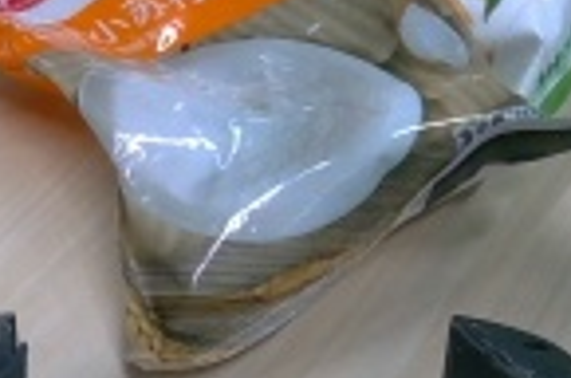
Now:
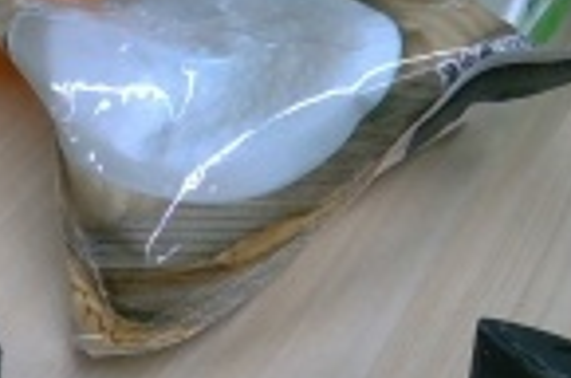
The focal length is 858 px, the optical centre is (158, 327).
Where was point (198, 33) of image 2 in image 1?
[244, 95]
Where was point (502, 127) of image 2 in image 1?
[514, 188]
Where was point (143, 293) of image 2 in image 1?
[188, 318]
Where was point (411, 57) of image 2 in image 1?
[431, 122]
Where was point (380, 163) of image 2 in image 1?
[400, 213]
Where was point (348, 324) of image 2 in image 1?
[369, 354]
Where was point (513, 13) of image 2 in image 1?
[525, 87]
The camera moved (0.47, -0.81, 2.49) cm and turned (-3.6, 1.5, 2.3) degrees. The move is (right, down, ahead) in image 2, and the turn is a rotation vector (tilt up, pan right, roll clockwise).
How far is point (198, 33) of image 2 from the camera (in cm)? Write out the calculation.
Same point in image 1: (244, 95)
Lens distortion: small
With the camera's turn undone = (244, 95) rotated by (3.6, -1.5, -2.3) degrees = (212, 34)
Shift in x = 212 - 198 = 14 px
Pixels from centre = 212 - 158 = 54 px
Depth = (focal length · move right - pixels from centre · move ahead) / shift = (858 · 0.47 - 54 · 2.49) / 14 = (403.26 - 134.46) / 14 = 268.8 / 14 = 19.2 cm
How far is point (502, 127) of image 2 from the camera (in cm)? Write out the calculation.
Same point in image 1: (514, 188)
Lens distortion: small
With the camera's turn undone = (514, 188) rotated by (3.6, -1.5, -2.3) degrees = (485, 120)
Shift in x = 485 - 502 = -17 px
Pixels from centre = 485 - 158 = 327 px
Depth = (focal length · move right - pixels from centre · move ahead) / shift = (858 · 0.47 - 327 · 2.49) / (-17) = (403.26 - 814.23) / (-17) = -410.97 / (-17) = 24.2 cm
